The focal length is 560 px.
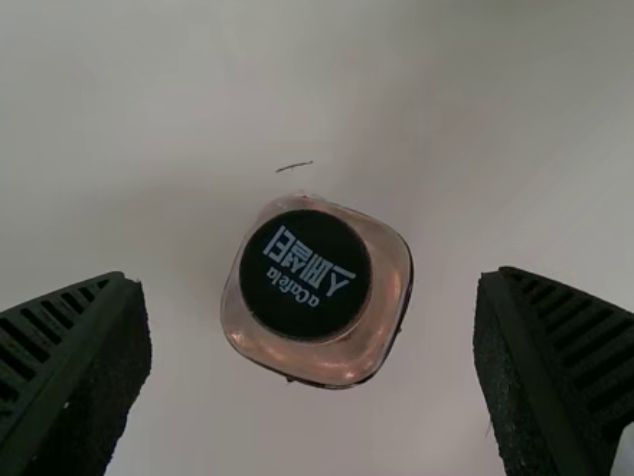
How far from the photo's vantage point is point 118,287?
0.12m

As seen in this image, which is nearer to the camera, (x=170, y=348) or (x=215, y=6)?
(x=170, y=348)

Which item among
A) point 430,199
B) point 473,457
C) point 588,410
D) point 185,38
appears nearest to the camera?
point 588,410

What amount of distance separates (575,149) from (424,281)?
0.408 feet

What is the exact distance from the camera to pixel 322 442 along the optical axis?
31.5 cm

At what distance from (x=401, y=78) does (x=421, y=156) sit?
0.05 metres

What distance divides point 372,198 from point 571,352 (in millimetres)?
251

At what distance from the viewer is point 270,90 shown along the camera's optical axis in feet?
1.16

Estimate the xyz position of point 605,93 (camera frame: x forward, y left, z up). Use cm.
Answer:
(33.8, -18.0, 9.0)

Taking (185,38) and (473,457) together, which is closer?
(473,457)

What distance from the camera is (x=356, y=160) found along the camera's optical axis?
34.2 cm

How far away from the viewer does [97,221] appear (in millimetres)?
347

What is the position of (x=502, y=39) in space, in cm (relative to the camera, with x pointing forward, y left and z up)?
(34.9, -11.8, 12.6)

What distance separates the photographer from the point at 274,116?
35.1 cm

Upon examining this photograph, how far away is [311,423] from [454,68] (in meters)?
0.23

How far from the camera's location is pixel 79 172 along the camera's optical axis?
35.3 cm

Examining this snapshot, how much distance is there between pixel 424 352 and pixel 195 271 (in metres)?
0.14

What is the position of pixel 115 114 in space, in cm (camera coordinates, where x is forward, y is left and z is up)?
(35.8, 12.6, 7.7)

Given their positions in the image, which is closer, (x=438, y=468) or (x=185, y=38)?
(x=438, y=468)

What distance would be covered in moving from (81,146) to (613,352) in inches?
13.39

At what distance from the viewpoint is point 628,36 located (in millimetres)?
344

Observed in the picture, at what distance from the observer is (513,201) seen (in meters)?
0.33

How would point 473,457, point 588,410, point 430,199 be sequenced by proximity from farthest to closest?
point 430,199 → point 473,457 → point 588,410
